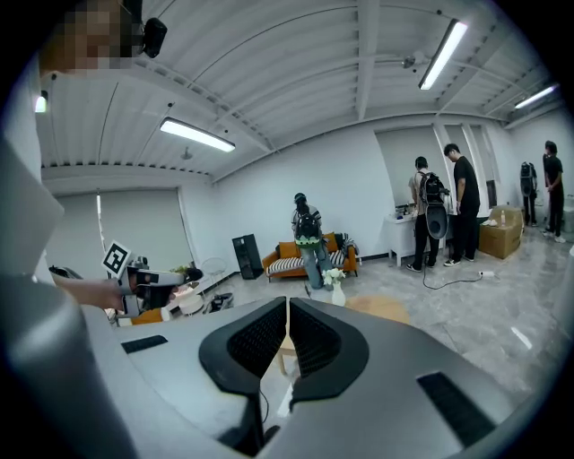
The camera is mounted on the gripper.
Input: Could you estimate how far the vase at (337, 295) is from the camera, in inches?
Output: 35.9 in
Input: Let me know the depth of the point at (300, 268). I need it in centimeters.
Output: 228.1 cm
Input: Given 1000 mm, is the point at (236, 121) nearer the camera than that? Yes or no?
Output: no
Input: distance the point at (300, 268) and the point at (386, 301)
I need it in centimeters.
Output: 157.4 cm
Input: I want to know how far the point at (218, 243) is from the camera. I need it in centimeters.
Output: 324.8 cm
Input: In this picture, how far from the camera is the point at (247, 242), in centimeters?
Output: 295.0 cm
